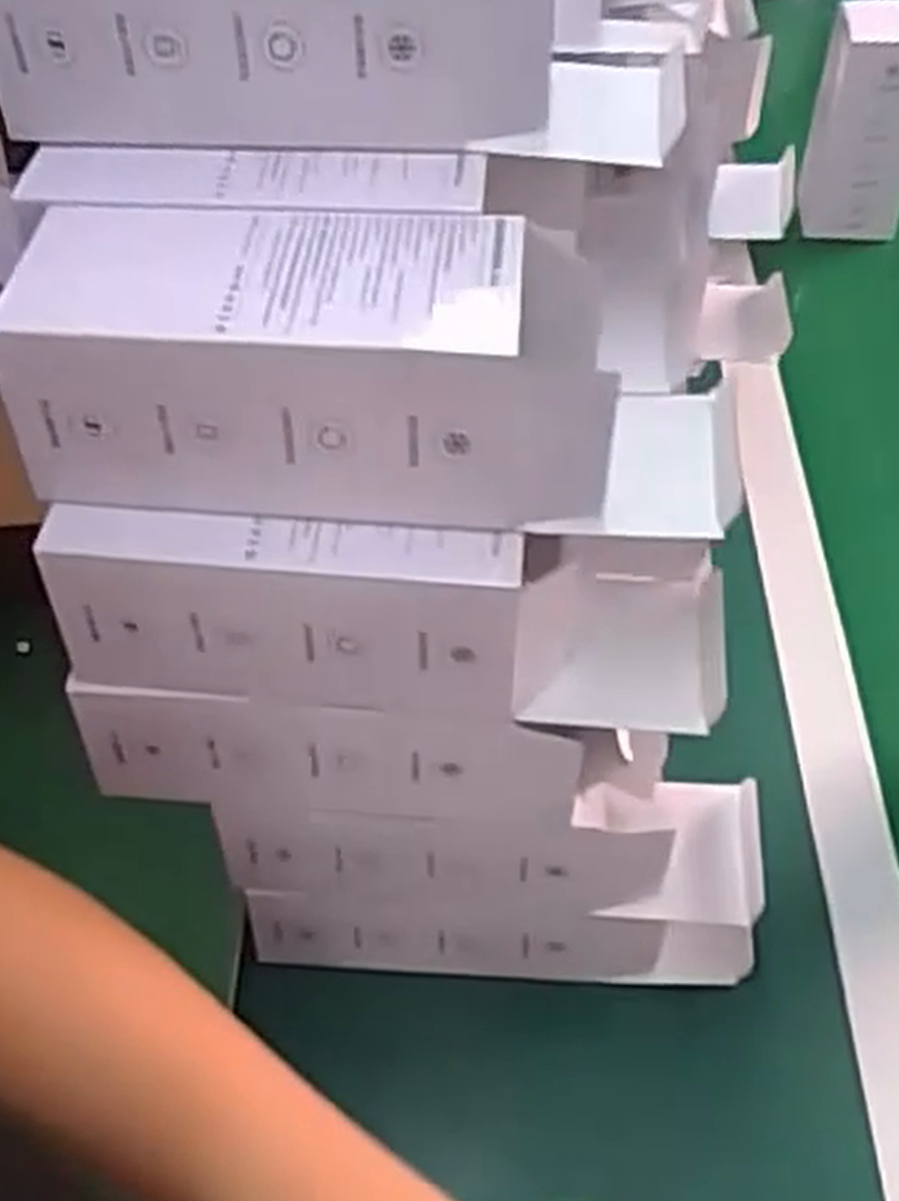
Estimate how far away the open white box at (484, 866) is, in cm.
54.7
